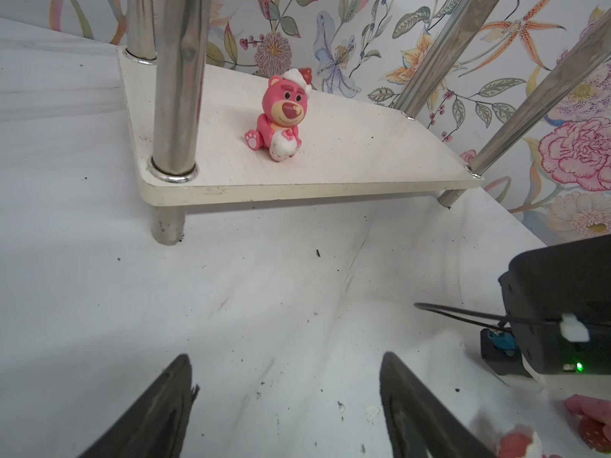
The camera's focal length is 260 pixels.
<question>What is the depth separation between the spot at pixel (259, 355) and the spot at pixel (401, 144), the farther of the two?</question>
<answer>20.8cm</answer>
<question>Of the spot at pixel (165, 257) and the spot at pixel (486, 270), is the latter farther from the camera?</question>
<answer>Yes</answer>
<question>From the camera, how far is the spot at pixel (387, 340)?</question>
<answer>23.5cm</answer>
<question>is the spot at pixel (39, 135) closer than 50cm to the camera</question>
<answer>Yes</answer>
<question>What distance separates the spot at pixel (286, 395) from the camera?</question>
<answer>17.0cm</answer>
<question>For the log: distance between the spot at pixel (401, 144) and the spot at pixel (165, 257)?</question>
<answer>34.4cm</answer>
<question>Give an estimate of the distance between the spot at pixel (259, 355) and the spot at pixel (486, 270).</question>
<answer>36.0cm</answer>
